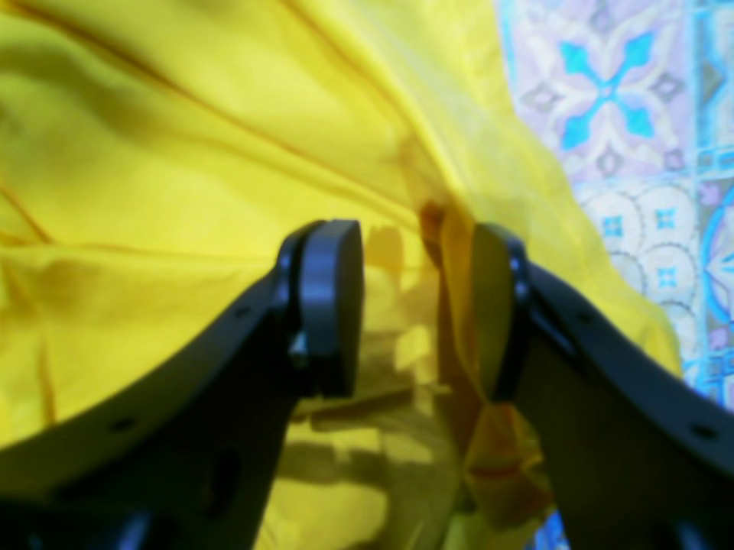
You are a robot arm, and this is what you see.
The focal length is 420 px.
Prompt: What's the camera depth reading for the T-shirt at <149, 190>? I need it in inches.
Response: 6.3

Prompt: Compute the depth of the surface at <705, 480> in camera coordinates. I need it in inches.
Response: 1.8

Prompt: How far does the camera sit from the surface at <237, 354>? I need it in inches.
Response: 3.0

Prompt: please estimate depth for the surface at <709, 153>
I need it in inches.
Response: 7.3

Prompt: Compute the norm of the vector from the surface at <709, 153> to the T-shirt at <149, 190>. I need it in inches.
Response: 9.7

